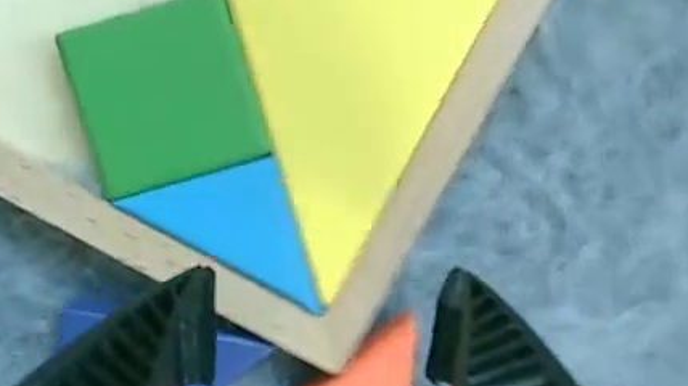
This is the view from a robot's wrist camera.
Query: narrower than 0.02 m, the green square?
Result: Nope.
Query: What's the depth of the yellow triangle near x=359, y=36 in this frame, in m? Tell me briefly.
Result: Depth: 0.149 m.
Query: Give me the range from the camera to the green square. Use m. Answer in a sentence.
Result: The green square sits about 0.149 m away.
